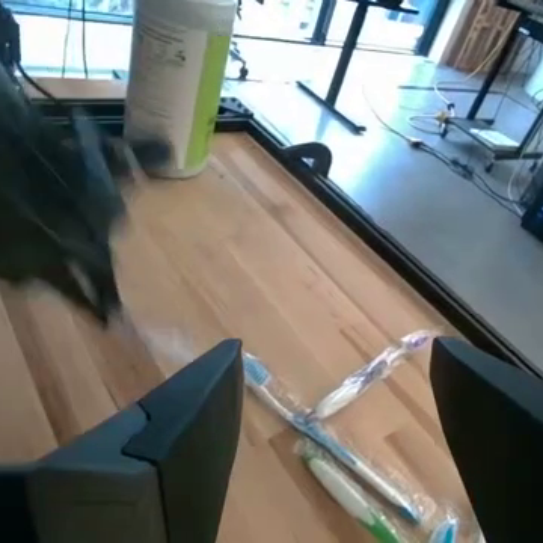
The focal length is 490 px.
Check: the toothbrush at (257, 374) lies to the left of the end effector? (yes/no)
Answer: Yes.
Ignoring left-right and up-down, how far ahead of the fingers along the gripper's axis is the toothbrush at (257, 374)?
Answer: 0.255 meters.
